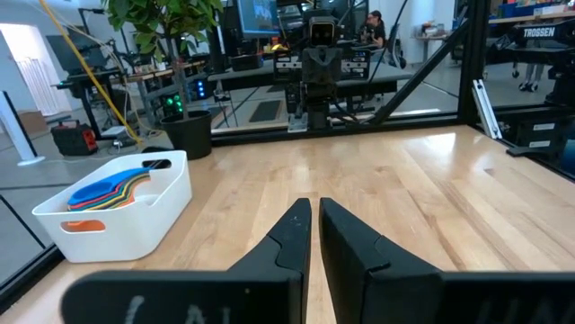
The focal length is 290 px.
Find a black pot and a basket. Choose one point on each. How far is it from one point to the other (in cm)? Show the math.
Black pot: at (189, 131), depth ~ 67.6 cm
Basket: at (124, 233), depth ~ 35.9 cm
Difference in the image plane ~ 16.5 cm
Depth difference = 67.6 - 35.9 = 31.7 cm
Straight-line distance = sqrt(difference in the image plane**2 + depth difference**2) = sqrt(16.5**2 + 31.7**2) = 35.7 cm
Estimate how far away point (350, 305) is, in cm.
7.2
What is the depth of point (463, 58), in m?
0.681
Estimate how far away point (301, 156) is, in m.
0.654
